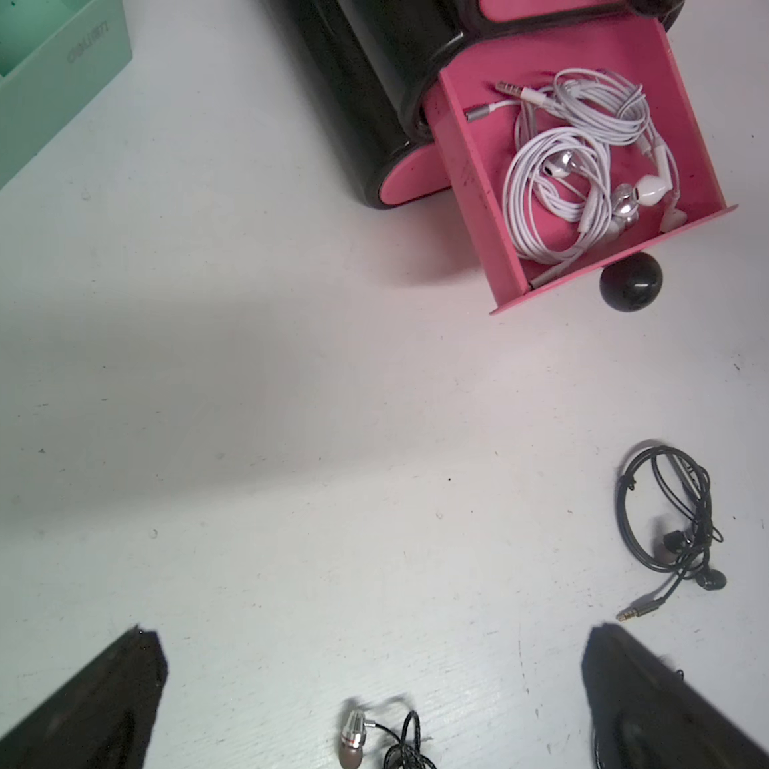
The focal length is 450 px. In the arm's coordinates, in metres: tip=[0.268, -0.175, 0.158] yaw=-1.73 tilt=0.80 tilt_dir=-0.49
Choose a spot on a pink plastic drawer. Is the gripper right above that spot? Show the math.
Pink plastic drawer: pixel (617, 42)
Spot straight below the gripper: (284, 578)
Gap right in the image ≈ 0.173 m
Gap up in the image ≈ 0.291 m
Image right, in the arm's axes = (cos(yaw), sin(yaw)) = (cos(-1.73), sin(-1.73)) = (-0.159, -0.987)
Image up, in the arm's axes = (-sin(yaw), cos(yaw)) = (0.987, -0.159)
Move = gap right × image right + gap up × image up = 0.173 × (-0.159, -0.987) + 0.291 × (0.987, -0.159) = (0.260, -0.217) m
Goal = tip + move = (0.268, -0.175) + (0.260, -0.217) = (0.528, -0.392) m
Distance to move = √(0.260² + (-0.217)²) = 0.339 m
Lined up (within 0.02 m)? 0.339 ≥ 0.02, so no
